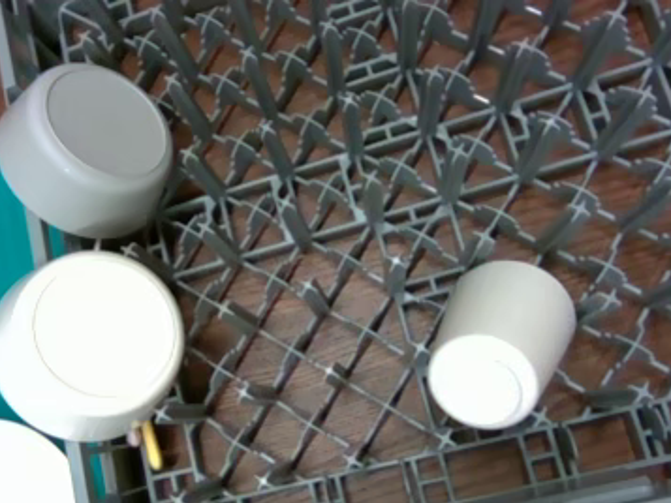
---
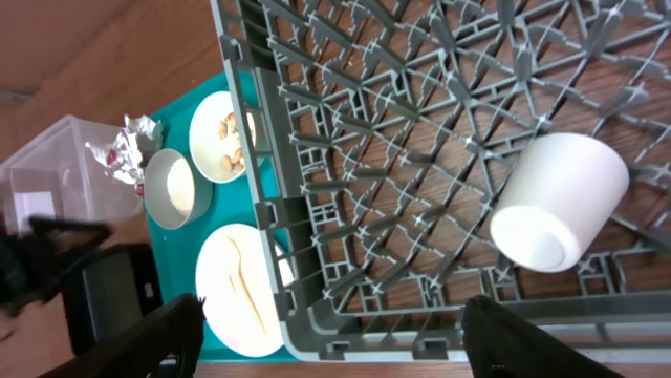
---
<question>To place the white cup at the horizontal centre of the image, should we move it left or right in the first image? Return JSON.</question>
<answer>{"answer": "right"}</answer>
